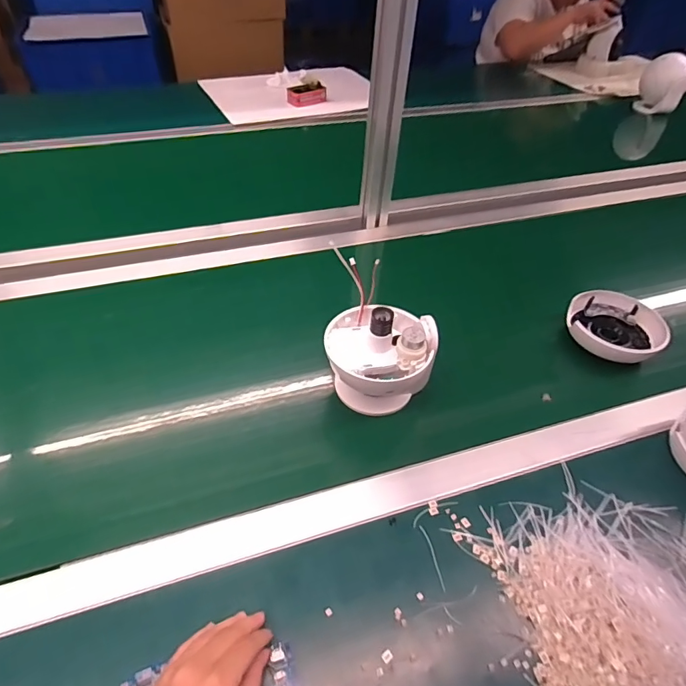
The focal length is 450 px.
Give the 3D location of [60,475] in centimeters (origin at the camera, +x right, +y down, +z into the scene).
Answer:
(-27.6, 12.9, 43.0)

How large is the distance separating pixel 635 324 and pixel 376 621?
0.520 m

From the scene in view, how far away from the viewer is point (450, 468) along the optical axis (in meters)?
0.484

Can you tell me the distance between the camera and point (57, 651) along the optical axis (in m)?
0.344

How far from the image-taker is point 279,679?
1.088ft

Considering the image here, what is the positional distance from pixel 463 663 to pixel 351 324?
1.094 feet

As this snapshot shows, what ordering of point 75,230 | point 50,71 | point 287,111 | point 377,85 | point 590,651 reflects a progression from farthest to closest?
point 50,71 > point 75,230 > point 287,111 > point 377,85 > point 590,651

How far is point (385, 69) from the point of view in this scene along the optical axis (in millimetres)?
632

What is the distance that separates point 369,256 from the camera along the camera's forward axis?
0.856m

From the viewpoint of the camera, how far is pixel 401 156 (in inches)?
87.28

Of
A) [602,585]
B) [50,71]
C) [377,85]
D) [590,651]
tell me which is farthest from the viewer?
[50,71]

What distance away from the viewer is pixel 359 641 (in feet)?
1.179

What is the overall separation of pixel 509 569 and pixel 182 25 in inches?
101.33

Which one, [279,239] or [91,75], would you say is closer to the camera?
[279,239]

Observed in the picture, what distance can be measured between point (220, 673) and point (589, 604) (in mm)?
307

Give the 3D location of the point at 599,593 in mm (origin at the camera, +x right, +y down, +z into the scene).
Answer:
(221, 217, 394)

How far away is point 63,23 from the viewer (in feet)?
6.472

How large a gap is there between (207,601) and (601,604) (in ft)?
1.097

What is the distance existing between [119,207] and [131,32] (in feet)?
3.080

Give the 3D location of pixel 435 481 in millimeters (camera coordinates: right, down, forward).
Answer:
(97, 146, 475)

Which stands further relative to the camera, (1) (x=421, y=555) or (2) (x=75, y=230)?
(2) (x=75, y=230)

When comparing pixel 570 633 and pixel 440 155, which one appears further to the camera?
pixel 440 155

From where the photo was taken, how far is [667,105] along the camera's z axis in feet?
4.158
